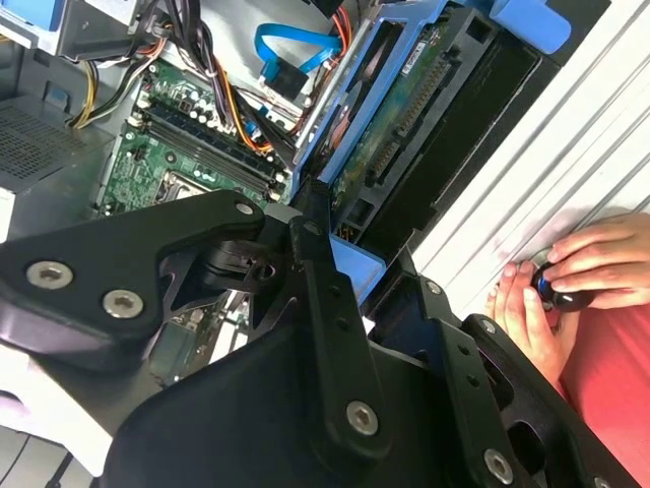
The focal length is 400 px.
Operator: Estimate the distance from the camera to the spot at pixel (568, 82). Measure in centimetres. No need to be exact. Tell me briefly.
Robot: 39 cm or so.
Operator: Could you check which is nearer to the camera, the spot at pixel (351, 419) or the spot at pixel (408, 215)? Answer in a sentence.
Robot: I'd say the spot at pixel (351, 419).
Operator: The spot at pixel (165, 197) — depth (centimetres)? No need to be exact. Tell me briefly.
Robot: Maybe 43 cm.
Operator: What is the distance between the camera and the spot at pixel (522, 443) (centimetres)? No need to be exact. Answer in a sentence.
Robot: Its depth is about 10 cm.
Operator: Estimate how far from the lens the spot at pixel (539, 197) is. Measure in centimetres. No need to be exact. Tell me briefly.
Robot: Around 44 cm.
Operator: Taking 10 cm as the threshold, is the spot at pixel (397, 460) beyond it from the camera? Return a boolean.
Robot: false
Operator: The spot at pixel (522, 443) is how far from the spot at pixel (351, 419) (centimetres)? No need to be exact. Answer in a sentence.
Robot: My estimate is 6 cm.
